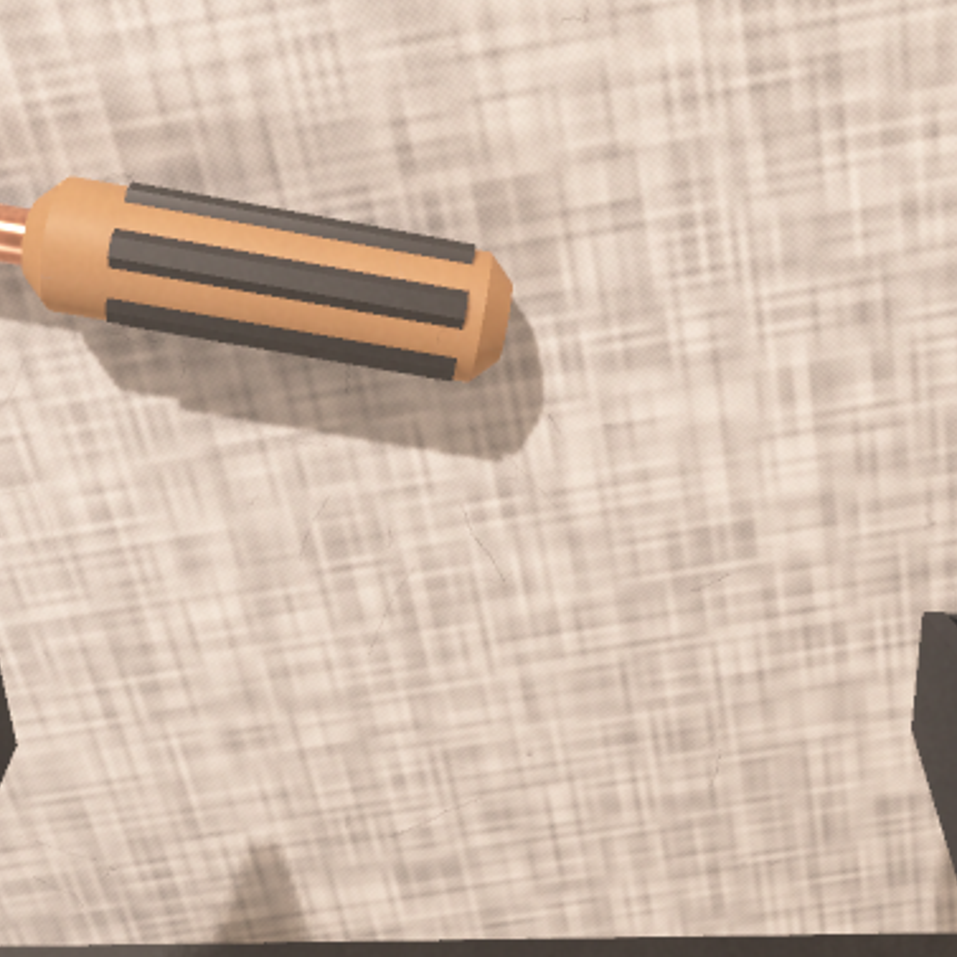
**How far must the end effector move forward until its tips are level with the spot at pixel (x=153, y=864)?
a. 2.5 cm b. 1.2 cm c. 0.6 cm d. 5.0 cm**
d

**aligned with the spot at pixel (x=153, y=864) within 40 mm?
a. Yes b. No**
b

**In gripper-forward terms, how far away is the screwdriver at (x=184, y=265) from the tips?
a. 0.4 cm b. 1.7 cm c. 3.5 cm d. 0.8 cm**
c

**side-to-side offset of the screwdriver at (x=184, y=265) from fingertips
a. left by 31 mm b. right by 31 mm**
a

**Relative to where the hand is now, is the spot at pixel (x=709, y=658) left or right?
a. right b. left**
a

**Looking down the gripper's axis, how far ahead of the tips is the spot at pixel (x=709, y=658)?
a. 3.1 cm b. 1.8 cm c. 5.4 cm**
c

